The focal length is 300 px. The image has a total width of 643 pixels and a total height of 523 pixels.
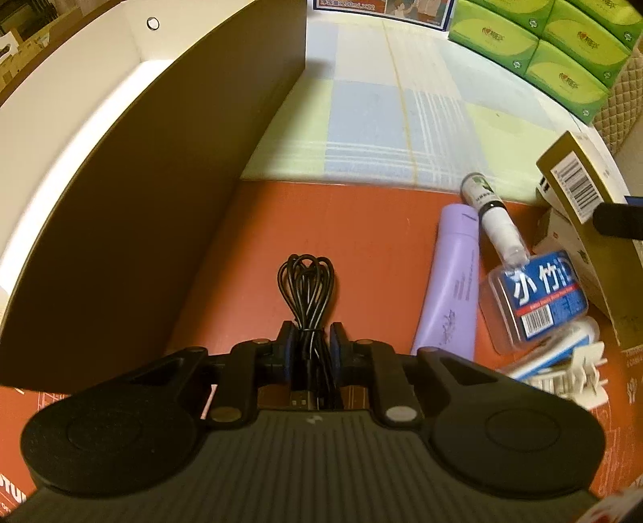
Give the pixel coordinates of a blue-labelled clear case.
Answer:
(539,293)

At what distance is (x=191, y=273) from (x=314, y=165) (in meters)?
0.12

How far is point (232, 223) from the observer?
0.20 m

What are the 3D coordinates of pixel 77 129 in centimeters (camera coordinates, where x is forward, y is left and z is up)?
(24.5, 27.8, 14.7)

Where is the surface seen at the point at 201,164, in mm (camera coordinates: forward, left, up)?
(154, 63, 50)

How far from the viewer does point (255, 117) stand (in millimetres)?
207

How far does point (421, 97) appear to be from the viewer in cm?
26.9

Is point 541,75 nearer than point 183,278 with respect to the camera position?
No

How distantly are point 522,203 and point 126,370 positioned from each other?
0.31 meters

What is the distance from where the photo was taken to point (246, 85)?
0.17m

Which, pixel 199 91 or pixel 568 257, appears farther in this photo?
pixel 568 257

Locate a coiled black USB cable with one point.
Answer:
[307, 281]

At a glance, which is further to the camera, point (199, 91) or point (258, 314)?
point (258, 314)

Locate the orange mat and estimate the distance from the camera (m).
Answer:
(362, 241), 0.198 m

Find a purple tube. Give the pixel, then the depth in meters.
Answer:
(449, 289), 0.164 meters

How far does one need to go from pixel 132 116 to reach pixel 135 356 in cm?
11.6

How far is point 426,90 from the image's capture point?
27.6 centimetres

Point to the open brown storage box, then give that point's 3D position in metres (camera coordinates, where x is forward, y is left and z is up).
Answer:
[160, 201], at (0.126, 0.072, 0.025)

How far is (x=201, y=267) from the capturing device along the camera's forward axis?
188 millimetres

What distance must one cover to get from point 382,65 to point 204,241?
0.28 m

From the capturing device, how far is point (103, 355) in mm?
102

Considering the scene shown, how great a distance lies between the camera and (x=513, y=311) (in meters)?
0.15

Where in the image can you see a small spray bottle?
(494, 217)
